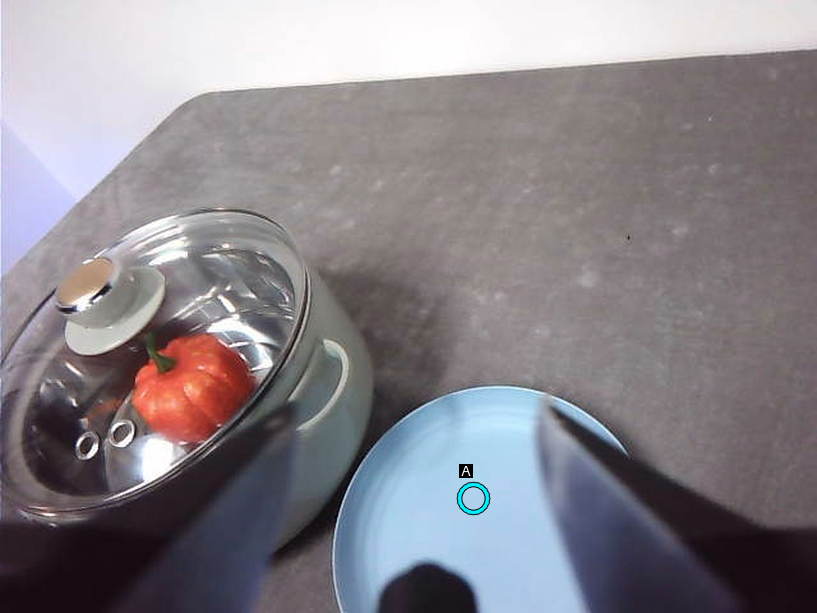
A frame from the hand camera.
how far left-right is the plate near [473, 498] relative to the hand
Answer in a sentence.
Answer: Seen from the wrist camera, the plate near [473, 498] is offset from the fingertips by 3.8 cm to the right.
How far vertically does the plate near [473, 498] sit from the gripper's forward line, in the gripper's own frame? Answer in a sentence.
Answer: The up/down offset of the plate near [473, 498] from the tool axis, in the end effector's frame, is 19.3 cm down.
